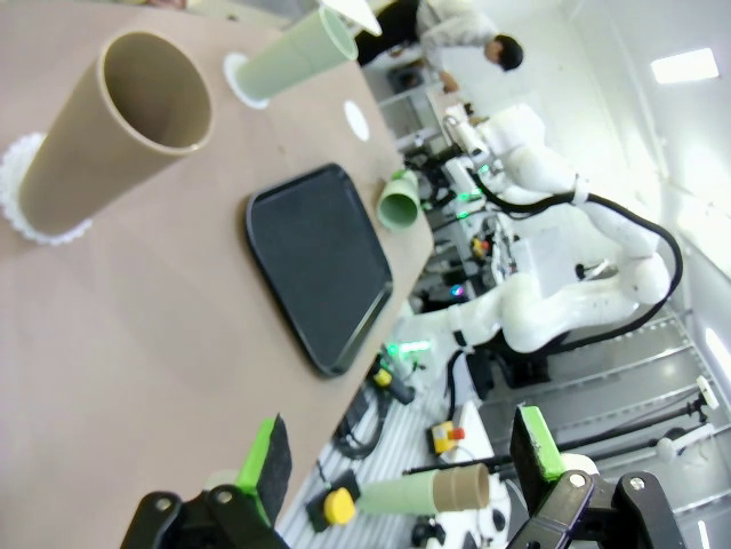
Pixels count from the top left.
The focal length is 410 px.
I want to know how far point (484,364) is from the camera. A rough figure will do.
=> 2.75 m
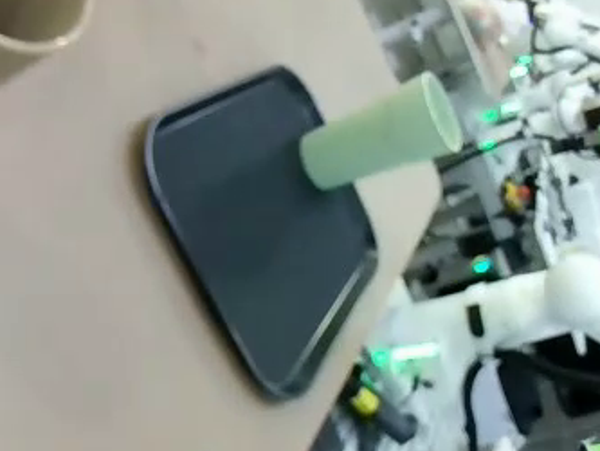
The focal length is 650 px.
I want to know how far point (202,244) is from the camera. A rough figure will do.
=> 0.52 m
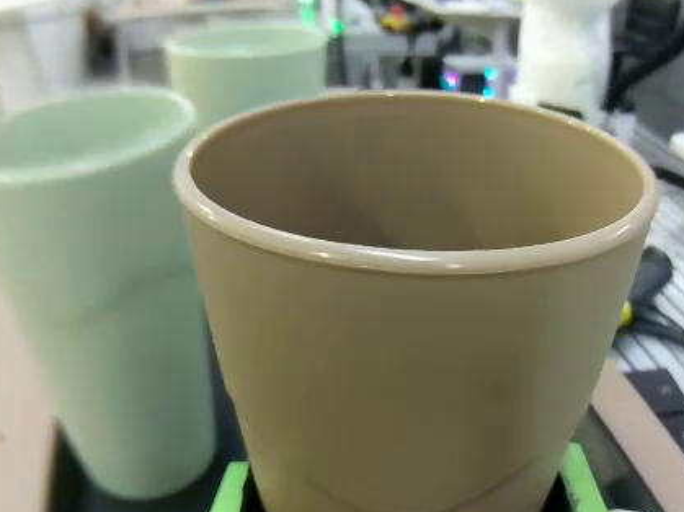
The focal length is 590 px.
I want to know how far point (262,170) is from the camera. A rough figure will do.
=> 0.12 m
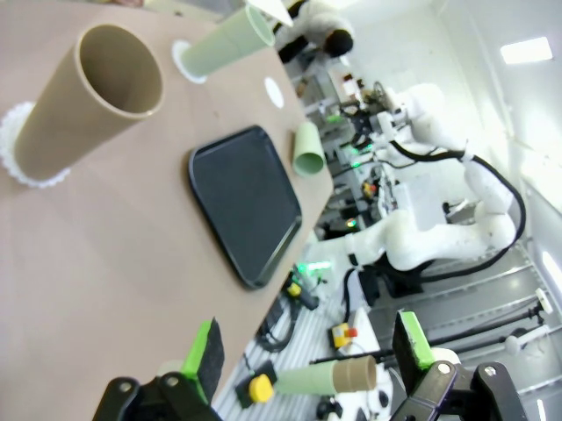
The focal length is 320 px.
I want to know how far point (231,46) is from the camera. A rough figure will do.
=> 0.50 m
